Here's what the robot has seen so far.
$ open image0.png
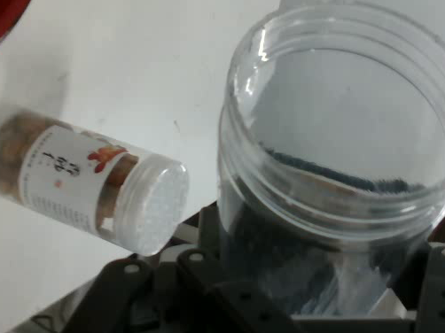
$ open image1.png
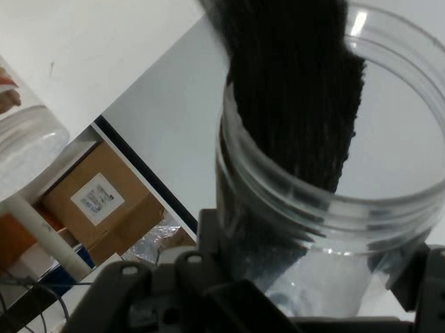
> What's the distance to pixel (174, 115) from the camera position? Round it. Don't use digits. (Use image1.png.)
ninety-four centimetres
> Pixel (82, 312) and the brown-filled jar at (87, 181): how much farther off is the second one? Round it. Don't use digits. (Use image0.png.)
twenty-one centimetres
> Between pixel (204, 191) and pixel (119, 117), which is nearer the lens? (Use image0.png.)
pixel (119, 117)
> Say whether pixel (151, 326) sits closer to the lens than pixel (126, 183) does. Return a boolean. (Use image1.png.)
true
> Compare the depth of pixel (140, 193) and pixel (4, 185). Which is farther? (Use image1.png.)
pixel (140, 193)
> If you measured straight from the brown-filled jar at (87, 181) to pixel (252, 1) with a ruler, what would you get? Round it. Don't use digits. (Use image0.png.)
forty-four centimetres
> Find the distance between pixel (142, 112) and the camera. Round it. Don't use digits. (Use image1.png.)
ninety-five centimetres
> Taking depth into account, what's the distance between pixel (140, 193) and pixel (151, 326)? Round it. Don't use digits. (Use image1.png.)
one hundred seventeen centimetres
